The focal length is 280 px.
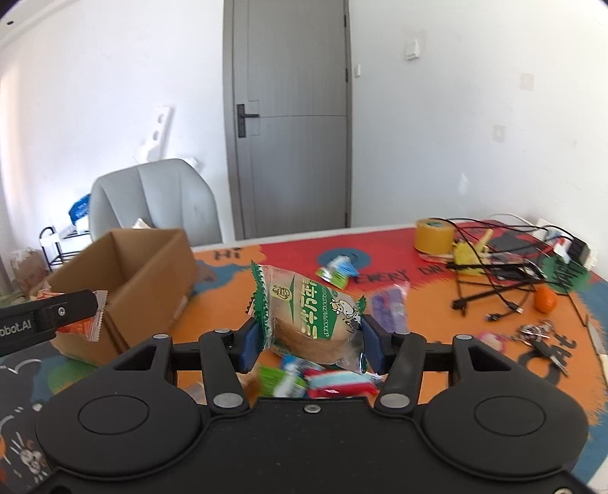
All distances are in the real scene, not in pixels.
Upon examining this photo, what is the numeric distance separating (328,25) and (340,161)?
0.993 metres

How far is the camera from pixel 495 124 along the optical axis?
649 millimetres

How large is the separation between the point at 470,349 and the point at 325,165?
74.56 inches

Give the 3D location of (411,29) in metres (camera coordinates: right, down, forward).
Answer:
(0.428, -0.955, 0.891)

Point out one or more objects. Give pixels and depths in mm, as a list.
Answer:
- green-wrapped cake [307,315]: 126 mm

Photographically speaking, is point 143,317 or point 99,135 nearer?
point 143,317

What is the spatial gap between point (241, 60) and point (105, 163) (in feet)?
3.719

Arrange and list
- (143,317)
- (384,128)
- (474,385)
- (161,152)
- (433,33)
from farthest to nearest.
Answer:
(161,152) → (384,128) → (433,33) → (143,317) → (474,385)

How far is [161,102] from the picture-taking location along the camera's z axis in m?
1.437

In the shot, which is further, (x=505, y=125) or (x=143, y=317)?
(x=505, y=125)

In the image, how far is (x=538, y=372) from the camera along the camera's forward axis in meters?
0.219

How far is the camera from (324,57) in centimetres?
155.7

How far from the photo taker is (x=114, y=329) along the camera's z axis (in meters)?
0.203

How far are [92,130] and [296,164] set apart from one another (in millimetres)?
1479

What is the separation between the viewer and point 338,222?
2072 mm

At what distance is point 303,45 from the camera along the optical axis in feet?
4.900

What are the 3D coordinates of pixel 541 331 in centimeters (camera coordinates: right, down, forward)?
(29.8, 10.5, 26.9)

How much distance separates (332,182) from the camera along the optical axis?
6.337 feet
